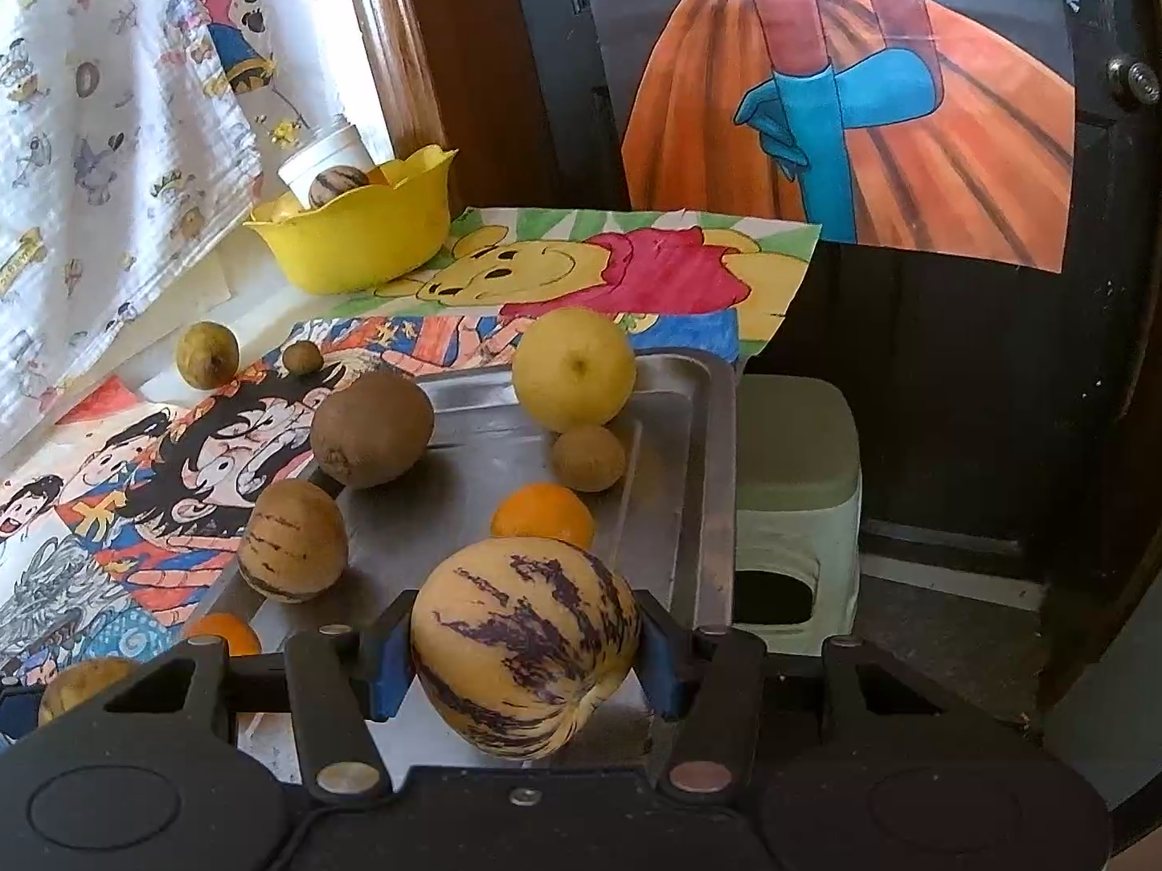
After a horizontal flip of the image, would the purple-striped melon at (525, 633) sit on the left side of the green-brown fruit at (208, 346)? Return JSON.
Answer: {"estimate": "yes"}
If a divider were set up midway between the purple-striped melon and the green-brown fruit at (208, 346), which compartment would the purple-striped melon end up in, from the camera's view: left or right? Return JSON.
Answer: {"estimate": "right"}
Suppose a radar at the camera lens pinged once. Would the echo off the yellow fruit at (574, 361) arrive before the echo off the purple-striped melon? Return JSON.
Answer: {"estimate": "no"}
If the green-brown fruit at (208, 346) and the purple-striped melon were towed in a line straight toward the camera, would the green-brown fruit at (208, 346) be in front? Return JSON.
Answer: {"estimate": "no"}
After applying np.flipud to the image, which would appear higher, the purple-striped melon or the yellow fruit at (574, 361)? Return JSON.
Answer: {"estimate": "the purple-striped melon"}
